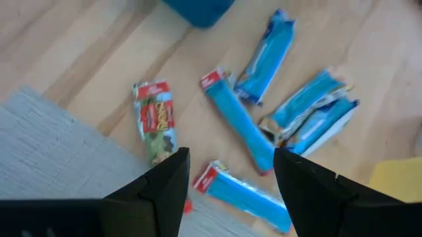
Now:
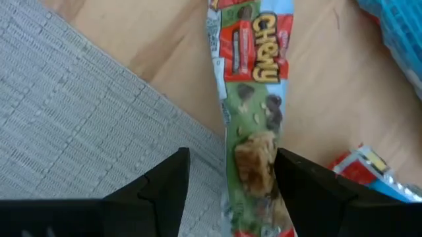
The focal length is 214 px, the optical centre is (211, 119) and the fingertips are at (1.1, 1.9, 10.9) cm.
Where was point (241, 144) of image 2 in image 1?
[153, 159]
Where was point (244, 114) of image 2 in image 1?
[154, 146]
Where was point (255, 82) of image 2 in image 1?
[158, 131]
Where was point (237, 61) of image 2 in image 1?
[148, 122]
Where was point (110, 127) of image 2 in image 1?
[84, 162]
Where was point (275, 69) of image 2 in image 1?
[167, 124]
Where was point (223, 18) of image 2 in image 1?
[141, 104]
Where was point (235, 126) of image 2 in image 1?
[150, 152]
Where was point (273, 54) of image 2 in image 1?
[164, 118]
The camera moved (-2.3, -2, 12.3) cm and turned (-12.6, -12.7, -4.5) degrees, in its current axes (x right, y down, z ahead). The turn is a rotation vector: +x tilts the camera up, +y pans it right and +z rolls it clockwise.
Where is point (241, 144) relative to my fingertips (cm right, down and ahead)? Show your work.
Same point in image 1: (153, 159)
Lens distortion: small
With the camera's turn undone = (153, 159) rotated by (12.6, 12.7, 4.5) degrees = (201, 108)
Disparity in x = 201 - 241 = -40 px
Pixels from centre = 201 - 211 = -10 px
Depth = (focal length * move right - pixels from centre * move ahead) / disparity = (214 * (-2.3) - (-10) * 12.3) / (-40) = (-492.2 - (-123)) / (-40) = -369.2 / (-40) = 9.2 cm
Right of the camera = (x - centre x) * depth / focal length = (241 - 211) * 9.2 / 214 = 1.3 cm
Down from the camera = (y - centre y) * depth / focal length = (144 - 119) * 9.2 / 214 = 1.1 cm
From the fingertips = (right, down, depth) - fingertips = (1.3, 1.1, 9.2) - (1.1, 1.9, 10.9) = (0.2, -0.8, -1.7) cm
Would the fingertips close on that exact spot? maybe
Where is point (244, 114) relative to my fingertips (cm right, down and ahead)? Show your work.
Same point in image 1: (154, 146)
Lens distortion: small
With the camera's turn undone = (154, 146) rotated by (12.6, 12.7, 4.5) degrees = (203, 96)
Disparity in x = 203 - 244 = -41 px
Pixels from centre = 203 - 211 = -8 px
Depth = (focal length * move right - pixels from centre * move ahead) / disparity = (214 * (-2.3) - (-8) * 12.3) / (-41) = (-492.2 - (-98.4)) / (-41) = -393.8 / (-41) = 9.6 cm
Right of the camera = (x - centre x) * depth / focal length = (244 - 211) * 9.6 / 214 = 1.5 cm
Down from the camera = (y - centre y) * depth / focal length = (114 - 119) * 9.6 / 214 = -0.2 cm
From the fingertips = (right, down, depth) - fingertips = (1.5, -0.2, 9.6) - (1.1, 1.9, 10.9) = (0.4, -2.1, -1.3) cm
Would the fingertips close on that exact spot? no
